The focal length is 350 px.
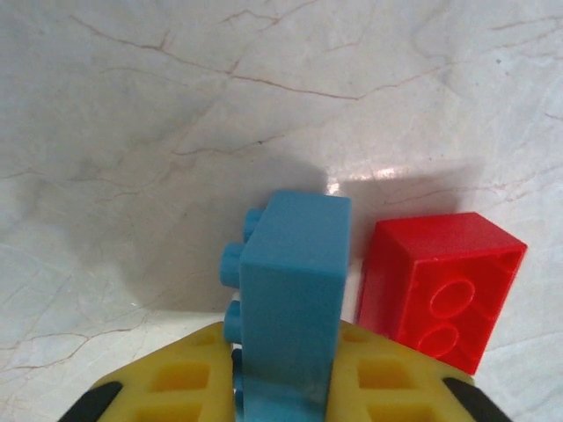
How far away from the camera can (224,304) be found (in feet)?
0.336

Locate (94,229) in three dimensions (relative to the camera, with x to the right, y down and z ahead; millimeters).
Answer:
(-44, 4, 83)

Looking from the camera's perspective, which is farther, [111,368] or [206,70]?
[111,368]

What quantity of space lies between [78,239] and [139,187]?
0.067 feet

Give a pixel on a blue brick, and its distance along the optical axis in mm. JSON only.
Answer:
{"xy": [295, 290], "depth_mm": 62}

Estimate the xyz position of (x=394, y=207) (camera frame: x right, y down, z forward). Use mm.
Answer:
(34, -1, 99)

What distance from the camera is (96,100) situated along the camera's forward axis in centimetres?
7.1

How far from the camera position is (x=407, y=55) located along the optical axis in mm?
80

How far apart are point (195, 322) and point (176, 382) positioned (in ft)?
0.118

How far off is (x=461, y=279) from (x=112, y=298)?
0.302ft

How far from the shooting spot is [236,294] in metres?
0.102

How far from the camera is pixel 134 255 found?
8.9cm

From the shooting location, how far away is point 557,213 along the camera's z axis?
0.114m

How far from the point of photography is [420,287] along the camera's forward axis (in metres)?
0.086

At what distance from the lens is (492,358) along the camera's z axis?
5.77 inches

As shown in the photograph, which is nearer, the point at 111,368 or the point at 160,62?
the point at 160,62

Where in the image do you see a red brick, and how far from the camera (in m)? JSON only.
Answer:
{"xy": [437, 286], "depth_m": 0.087}

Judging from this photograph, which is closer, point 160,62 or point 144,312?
point 160,62
